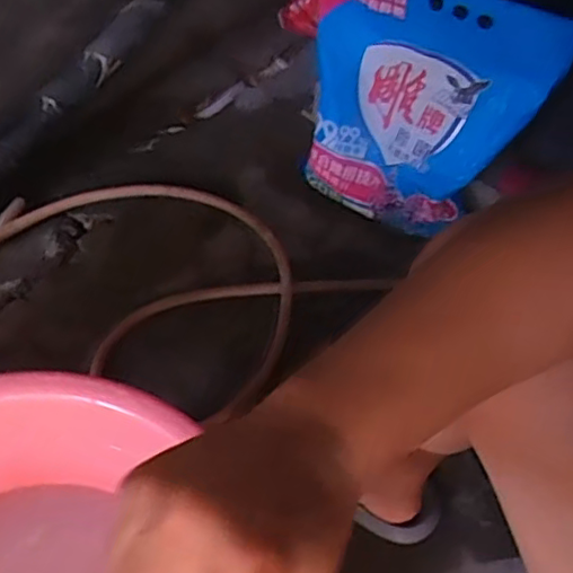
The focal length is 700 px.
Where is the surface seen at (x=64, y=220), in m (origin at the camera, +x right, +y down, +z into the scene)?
(-0.365, -0.109, 1.164)

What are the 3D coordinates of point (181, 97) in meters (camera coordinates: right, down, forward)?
(-0.200, -0.359, 1.333)

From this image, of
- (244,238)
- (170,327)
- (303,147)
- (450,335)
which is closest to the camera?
(450,335)

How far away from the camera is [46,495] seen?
0.704 m

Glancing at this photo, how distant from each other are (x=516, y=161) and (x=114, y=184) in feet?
2.201

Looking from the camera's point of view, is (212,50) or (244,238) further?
(212,50)

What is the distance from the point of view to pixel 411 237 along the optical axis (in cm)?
116.9

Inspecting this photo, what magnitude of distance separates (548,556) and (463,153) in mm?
679

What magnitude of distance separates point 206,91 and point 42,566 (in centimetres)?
94.7

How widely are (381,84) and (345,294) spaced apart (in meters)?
0.332

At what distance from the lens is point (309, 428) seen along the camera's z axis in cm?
31.2

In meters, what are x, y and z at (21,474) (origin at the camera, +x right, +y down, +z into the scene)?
(-0.246, 0.175, 0.660)

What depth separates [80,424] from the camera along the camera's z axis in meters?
0.642

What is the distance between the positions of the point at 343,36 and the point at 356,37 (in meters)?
0.021

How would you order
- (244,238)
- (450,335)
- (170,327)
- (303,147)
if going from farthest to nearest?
(303,147)
(244,238)
(170,327)
(450,335)

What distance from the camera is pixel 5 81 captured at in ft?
3.401

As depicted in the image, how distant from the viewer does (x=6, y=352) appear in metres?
0.955

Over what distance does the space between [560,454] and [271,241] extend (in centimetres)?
74.2

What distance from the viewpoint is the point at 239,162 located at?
125.6cm

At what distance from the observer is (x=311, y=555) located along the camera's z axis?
27.2 cm

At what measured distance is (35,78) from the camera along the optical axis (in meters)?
1.073

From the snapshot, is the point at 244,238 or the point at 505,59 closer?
the point at 505,59

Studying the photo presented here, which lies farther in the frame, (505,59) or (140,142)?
(140,142)
